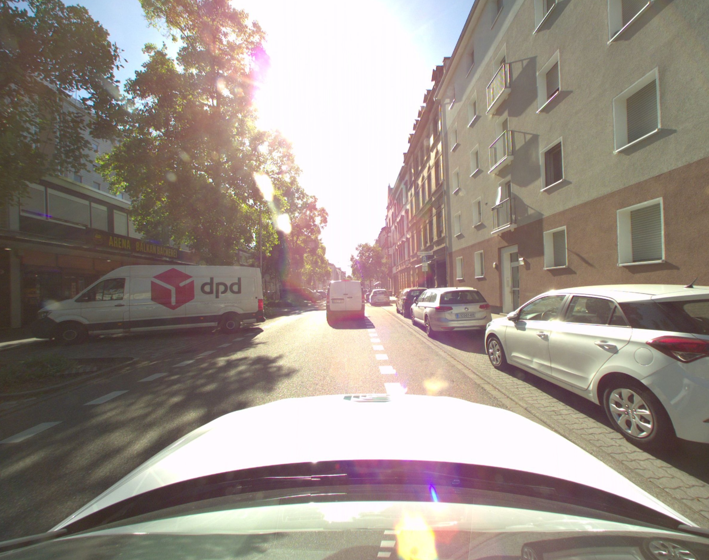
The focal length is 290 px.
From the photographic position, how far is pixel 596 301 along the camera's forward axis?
3.46 m

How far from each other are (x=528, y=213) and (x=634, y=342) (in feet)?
32.2

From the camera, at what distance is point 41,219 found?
45.2 ft

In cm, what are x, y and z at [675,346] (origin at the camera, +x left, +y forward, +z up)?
(-277, 239, -57)

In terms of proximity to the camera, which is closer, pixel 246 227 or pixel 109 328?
pixel 109 328

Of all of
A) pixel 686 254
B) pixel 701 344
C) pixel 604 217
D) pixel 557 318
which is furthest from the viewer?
pixel 604 217

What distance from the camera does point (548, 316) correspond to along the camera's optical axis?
3950 mm

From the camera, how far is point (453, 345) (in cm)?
732

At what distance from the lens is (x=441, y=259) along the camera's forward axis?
73.8 ft

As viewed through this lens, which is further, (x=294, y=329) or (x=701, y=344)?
(x=294, y=329)

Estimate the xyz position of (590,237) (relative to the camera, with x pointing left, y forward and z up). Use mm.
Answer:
(-6776, 8072, 1202)

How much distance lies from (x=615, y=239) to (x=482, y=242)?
7.72 meters

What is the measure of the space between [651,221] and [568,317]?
18.2 feet

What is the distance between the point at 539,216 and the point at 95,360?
1392cm

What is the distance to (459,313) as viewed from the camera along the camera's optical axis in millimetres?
7977

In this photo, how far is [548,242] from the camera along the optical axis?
33.0ft

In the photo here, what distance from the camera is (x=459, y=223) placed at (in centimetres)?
1885

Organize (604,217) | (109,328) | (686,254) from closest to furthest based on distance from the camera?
(686,254) → (604,217) → (109,328)

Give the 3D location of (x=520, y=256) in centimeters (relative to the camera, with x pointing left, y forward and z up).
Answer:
(-676, 1149, 93)

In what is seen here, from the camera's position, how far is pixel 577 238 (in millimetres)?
8565

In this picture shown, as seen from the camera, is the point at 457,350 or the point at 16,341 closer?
the point at 457,350

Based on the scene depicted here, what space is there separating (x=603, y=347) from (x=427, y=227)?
80.7ft

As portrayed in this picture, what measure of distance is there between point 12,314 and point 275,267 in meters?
18.3
